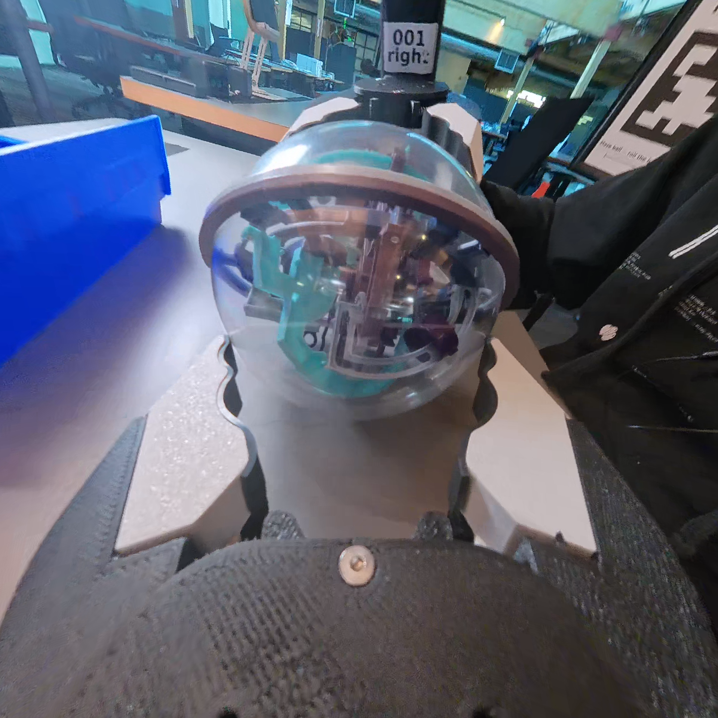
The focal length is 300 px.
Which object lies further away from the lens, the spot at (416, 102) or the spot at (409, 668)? the spot at (416, 102)
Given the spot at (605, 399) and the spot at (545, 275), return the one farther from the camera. the spot at (545, 275)
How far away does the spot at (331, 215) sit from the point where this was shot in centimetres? 9.2 cm
